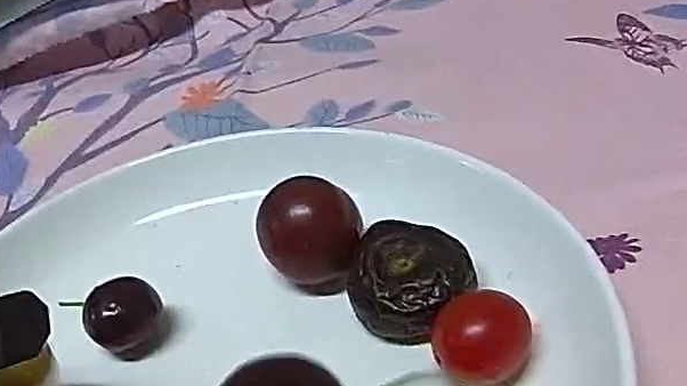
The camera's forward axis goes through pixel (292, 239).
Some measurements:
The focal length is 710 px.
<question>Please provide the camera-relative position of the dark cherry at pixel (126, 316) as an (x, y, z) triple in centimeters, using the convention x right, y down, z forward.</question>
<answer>(-6.1, 2.3, 24.4)</answer>
